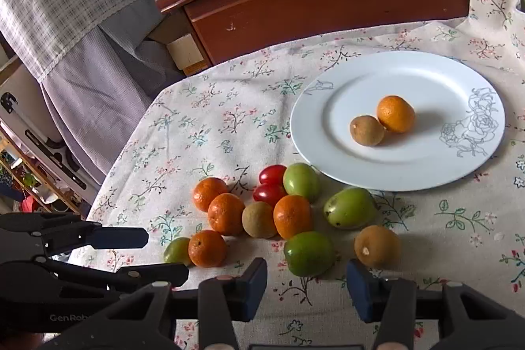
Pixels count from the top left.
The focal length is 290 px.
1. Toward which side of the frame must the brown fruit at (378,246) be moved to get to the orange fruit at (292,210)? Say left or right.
Left.
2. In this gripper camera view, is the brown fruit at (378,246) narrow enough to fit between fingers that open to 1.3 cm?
No.
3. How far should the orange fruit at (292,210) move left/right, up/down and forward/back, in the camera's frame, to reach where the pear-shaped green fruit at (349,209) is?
3.7 cm right; 0.1 cm up; 0.5 cm back.
